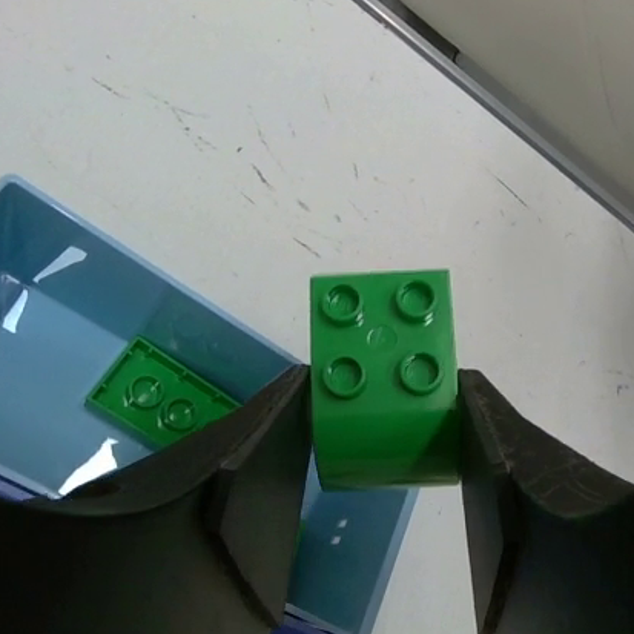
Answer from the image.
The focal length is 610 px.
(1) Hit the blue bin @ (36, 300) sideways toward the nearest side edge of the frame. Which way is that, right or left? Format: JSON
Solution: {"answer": "left"}
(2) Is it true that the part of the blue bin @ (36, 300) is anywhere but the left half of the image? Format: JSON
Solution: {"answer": "no"}
